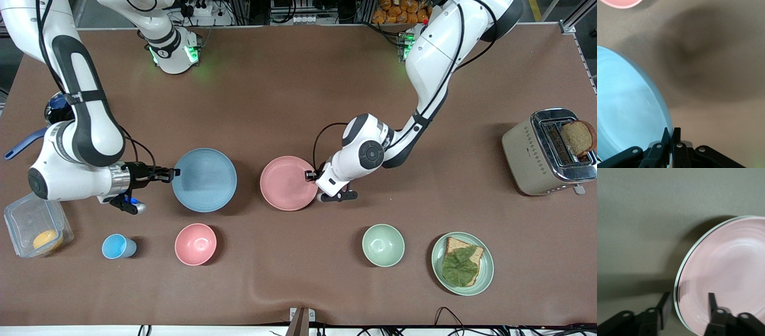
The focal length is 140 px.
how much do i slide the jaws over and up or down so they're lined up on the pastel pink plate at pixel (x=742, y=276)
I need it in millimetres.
right by 74, up by 27
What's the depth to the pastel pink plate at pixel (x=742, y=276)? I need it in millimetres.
191
